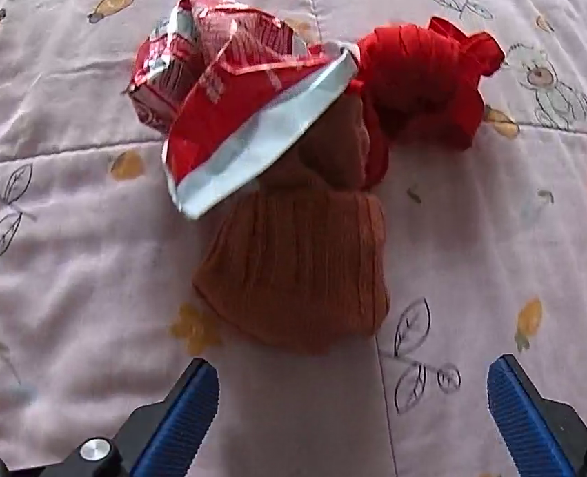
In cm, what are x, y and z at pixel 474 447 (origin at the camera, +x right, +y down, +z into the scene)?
(6.4, 7.7, 13.1)

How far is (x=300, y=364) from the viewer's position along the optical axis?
137 mm

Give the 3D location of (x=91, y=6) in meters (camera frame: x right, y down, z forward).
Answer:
(-0.103, -0.112, 0.168)

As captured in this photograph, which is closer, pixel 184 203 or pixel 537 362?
pixel 184 203

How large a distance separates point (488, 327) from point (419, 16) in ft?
0.522

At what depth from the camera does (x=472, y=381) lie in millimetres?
139

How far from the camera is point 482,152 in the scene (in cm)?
17.0

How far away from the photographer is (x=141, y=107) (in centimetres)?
12.8

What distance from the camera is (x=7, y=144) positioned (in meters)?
0.144

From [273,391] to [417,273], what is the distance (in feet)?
0.218

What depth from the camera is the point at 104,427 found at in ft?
0.396

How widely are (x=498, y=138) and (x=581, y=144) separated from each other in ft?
0.189

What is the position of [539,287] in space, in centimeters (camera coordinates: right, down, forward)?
(10.0, 2.0, 15.3)

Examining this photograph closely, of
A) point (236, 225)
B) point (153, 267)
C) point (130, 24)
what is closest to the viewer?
point (236, 225)

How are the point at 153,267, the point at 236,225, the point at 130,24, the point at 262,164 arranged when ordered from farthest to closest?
the point at 130,24 → the point at 153,267 → the point at 236,225 → the point at 262,164

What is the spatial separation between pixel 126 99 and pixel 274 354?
0.115m

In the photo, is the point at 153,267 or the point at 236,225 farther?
the point at 153,267

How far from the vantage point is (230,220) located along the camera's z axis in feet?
0.396

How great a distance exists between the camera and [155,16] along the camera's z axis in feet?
0.562

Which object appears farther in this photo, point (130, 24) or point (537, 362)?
point (130, 24)

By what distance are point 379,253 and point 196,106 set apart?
6.4 cm

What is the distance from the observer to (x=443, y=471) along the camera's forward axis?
12.8 centimetres
